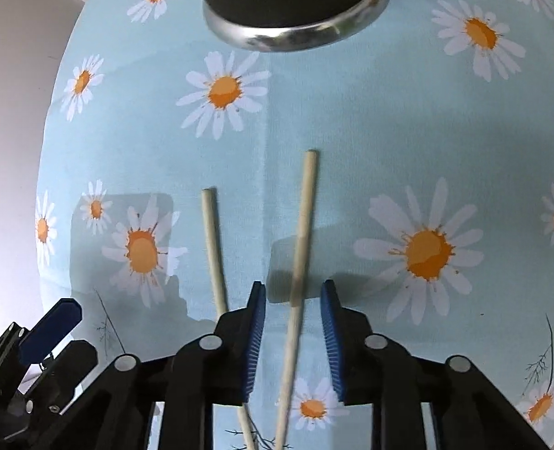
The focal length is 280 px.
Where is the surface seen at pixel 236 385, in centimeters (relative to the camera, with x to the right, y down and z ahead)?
(-1.1, 4.4, 6.7)

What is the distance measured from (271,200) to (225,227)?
1.08 inches

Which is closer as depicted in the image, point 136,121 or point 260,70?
point 260,70

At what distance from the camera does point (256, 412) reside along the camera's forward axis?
0.140 metres

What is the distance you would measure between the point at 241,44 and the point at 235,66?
0.015 m

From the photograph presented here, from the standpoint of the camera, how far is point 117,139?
0.523ft

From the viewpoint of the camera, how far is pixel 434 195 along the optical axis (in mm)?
114

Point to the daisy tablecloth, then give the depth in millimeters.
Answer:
(384,137), 119 millimeters

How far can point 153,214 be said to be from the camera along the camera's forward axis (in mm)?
152

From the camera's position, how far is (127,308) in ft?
0.526

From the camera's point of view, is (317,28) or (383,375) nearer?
(383,375)

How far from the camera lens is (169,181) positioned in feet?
0.487

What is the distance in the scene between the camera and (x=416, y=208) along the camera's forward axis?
117 millimetres

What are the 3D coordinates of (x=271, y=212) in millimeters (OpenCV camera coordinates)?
(-2, -6, 134)

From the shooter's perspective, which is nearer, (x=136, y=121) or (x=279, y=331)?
(x=279, y=331)

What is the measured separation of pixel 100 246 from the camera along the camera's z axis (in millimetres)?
165

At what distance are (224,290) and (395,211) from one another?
9.3 centimetres

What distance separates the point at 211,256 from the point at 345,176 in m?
0.077
